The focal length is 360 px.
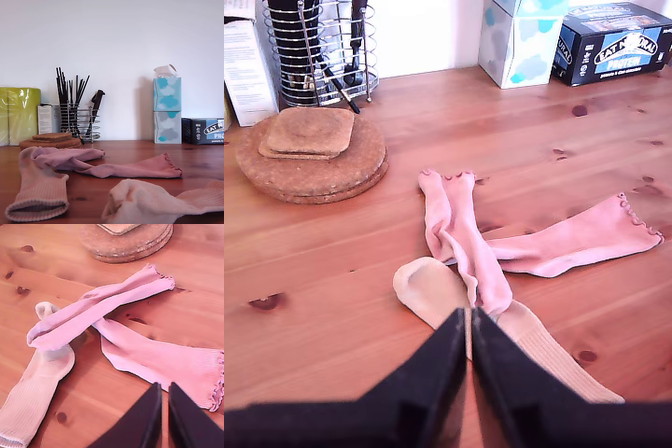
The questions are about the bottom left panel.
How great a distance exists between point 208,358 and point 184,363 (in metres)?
0.032

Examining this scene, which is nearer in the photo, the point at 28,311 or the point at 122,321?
the point at 122,321

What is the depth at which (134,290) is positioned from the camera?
55.7cm

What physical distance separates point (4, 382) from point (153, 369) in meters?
0.213

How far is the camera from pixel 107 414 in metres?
0.444

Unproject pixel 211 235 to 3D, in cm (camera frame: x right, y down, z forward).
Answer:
(18.7, -19.0, 65.1)

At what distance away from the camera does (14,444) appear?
17.38 inches

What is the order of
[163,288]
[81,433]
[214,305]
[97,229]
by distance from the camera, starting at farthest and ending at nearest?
[97,229] → [163,288] → [214,305] → [81,433]

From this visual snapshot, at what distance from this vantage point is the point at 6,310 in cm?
64.9

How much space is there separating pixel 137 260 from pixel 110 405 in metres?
0.305

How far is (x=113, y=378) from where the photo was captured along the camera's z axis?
0.480m

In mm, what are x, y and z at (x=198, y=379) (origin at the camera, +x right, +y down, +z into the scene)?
(106, 54, 435)

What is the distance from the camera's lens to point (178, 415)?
3.98 inches

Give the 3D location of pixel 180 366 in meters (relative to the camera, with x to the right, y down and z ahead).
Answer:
(0.088, 0.040, 0.454)

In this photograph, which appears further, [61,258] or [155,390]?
[61,258]

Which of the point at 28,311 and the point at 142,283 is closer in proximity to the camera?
the point at 142,283

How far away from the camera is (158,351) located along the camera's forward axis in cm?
48.4

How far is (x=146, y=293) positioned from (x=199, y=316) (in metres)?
0.095

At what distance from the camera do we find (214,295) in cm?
53.7

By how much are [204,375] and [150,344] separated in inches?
3.65

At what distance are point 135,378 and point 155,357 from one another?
0.040 m

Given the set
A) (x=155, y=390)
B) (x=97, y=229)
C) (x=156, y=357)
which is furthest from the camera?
(x=97, y=229)

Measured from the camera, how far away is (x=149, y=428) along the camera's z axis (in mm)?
96
